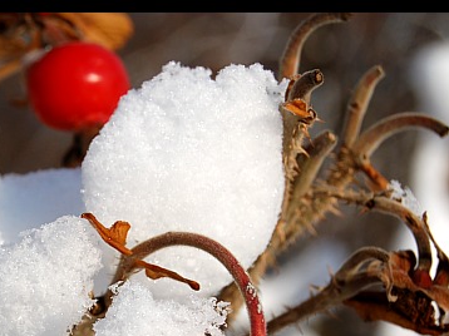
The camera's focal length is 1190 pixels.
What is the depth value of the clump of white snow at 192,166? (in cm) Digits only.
21.9
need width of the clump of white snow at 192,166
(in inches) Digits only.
1.7
